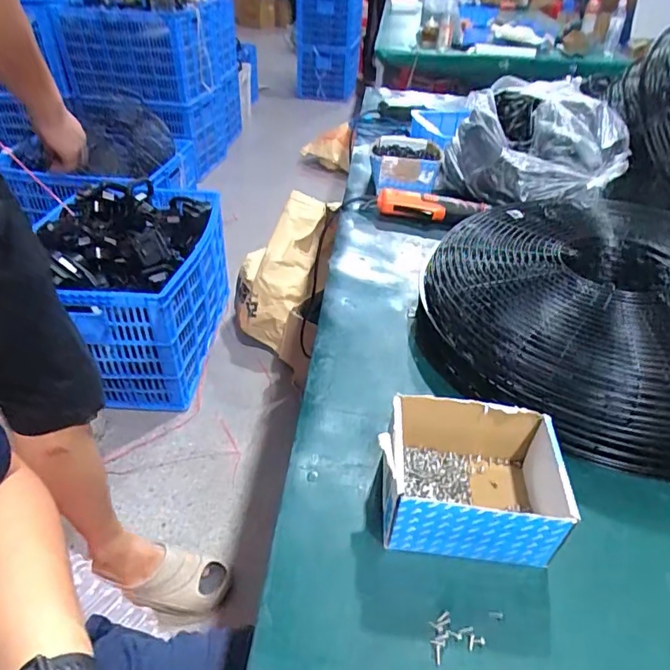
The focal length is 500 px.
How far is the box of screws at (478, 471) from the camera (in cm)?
41.8
